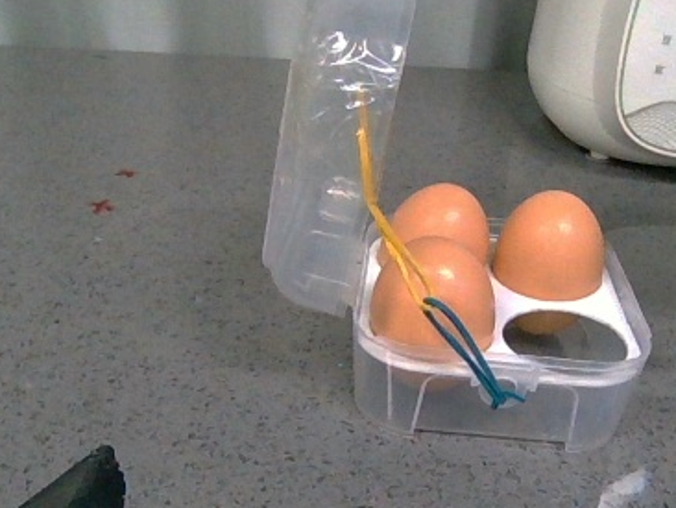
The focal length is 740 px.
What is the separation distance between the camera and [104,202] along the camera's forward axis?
40.6cm

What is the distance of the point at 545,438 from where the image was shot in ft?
0.789

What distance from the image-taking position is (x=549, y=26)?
49.9 cm

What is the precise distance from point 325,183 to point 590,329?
0.112 meters

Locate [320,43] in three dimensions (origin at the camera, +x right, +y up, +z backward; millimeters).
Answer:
(-5, 59, -214)

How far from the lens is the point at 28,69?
64.2cm

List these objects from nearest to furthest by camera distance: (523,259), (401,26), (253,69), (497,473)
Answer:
(401,26)
(497,473)
(523,259)
(253,69)

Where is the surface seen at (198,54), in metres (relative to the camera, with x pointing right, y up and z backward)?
(-0.129, 0.184, -0.705)

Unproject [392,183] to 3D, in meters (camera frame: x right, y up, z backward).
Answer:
(0.033, 0.041, -0.444)

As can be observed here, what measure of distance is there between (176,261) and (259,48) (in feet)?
1.313

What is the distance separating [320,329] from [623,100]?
248 mm

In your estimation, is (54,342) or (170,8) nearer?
(54,342)

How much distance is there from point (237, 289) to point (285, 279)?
0.307ft

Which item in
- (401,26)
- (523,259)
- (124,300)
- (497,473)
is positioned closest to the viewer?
(401,26)

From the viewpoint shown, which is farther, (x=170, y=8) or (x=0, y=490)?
(x=170, y=8)

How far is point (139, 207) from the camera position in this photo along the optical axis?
1.313 feet

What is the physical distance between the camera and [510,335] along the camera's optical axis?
0.266 metres

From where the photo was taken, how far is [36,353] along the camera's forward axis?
0.281 metres

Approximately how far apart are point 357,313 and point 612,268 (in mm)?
110

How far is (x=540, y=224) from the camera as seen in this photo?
0.268m

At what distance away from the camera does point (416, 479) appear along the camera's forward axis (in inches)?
8.99

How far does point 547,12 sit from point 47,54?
0.442 m

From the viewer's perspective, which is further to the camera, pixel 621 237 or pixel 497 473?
pixel 621 237
